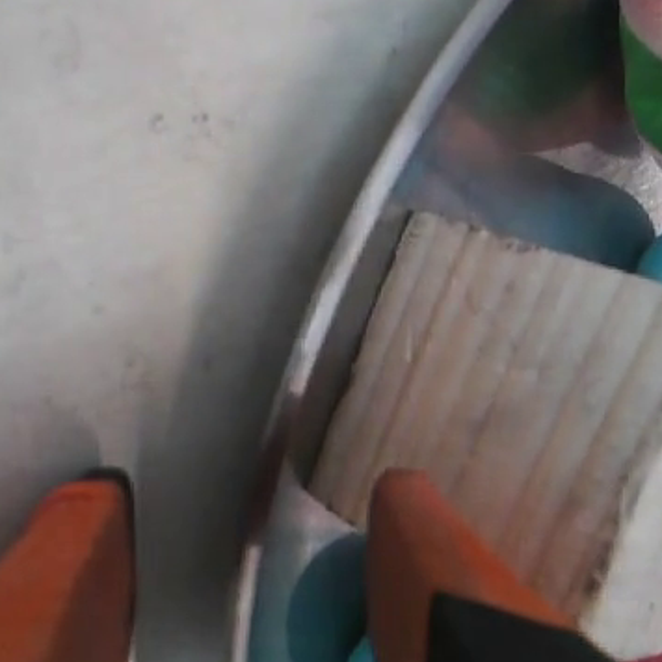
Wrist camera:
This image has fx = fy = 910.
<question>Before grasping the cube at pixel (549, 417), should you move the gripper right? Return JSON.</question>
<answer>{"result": true}</answer>
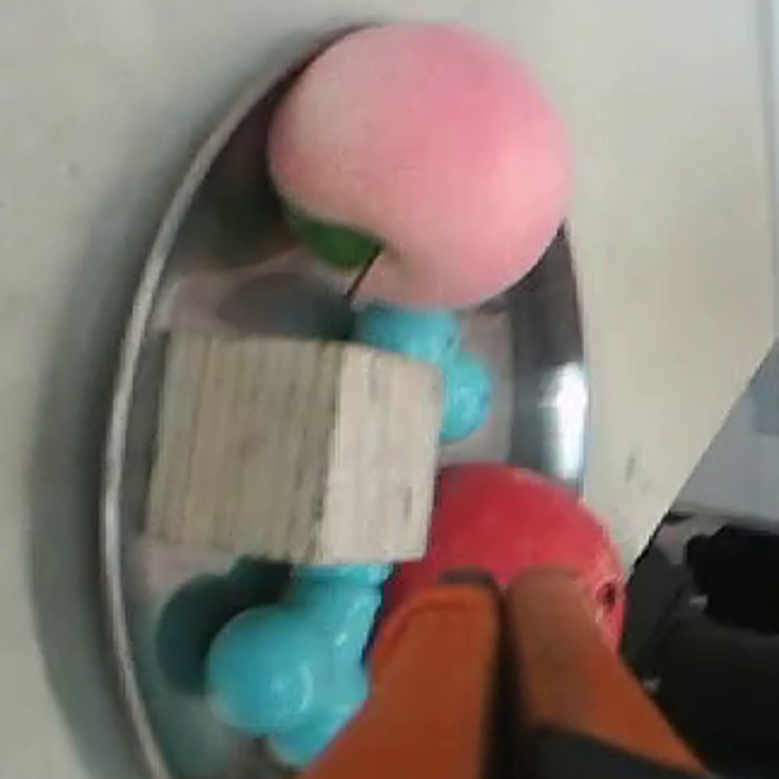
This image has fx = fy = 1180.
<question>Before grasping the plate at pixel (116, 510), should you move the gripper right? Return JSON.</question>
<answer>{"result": false}</answer>
